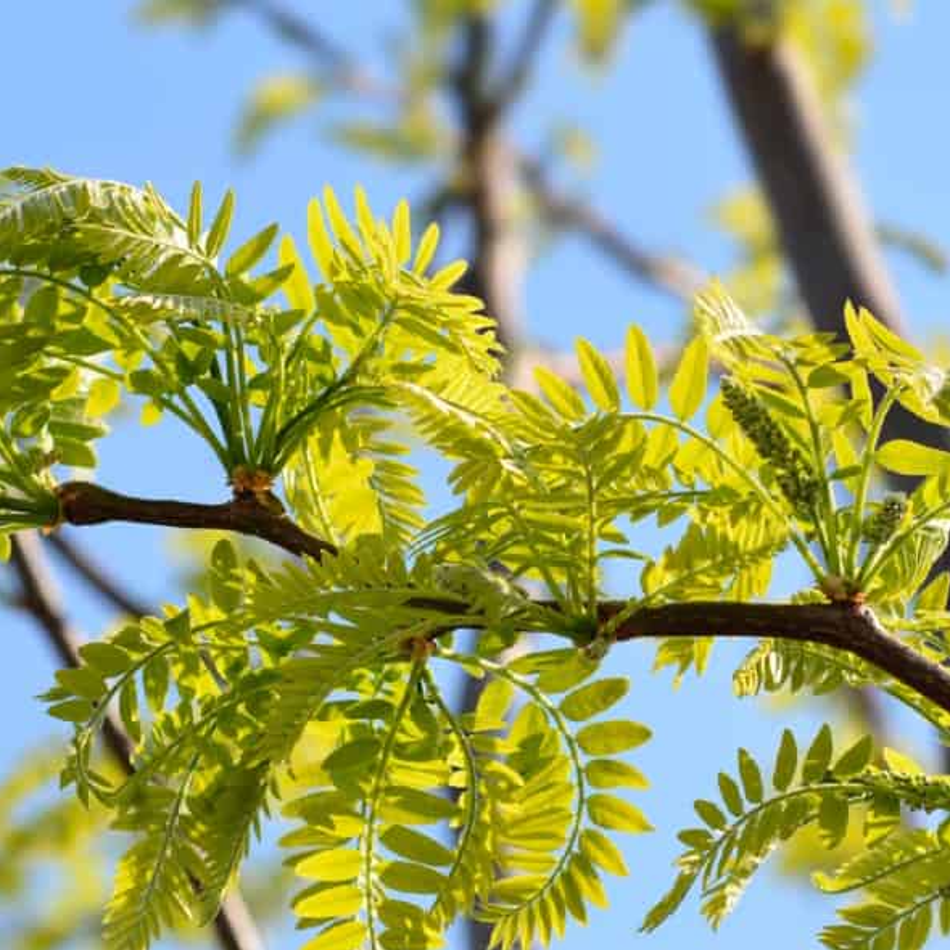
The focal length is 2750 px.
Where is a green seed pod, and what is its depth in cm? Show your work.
Pixel: (775, 450)
Edge pixels: (726, 379), (817, 514)
Apparent size = √((817 - 726)² + (514 - 379)²) = 163 px
Real size ≈ 3.0 cm
Distance = focal length · real size / apparent size = 2750 · 3.0 / 163 = 50.6 cm
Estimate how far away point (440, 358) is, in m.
0.526
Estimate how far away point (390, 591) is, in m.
0.492
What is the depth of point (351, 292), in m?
0.520
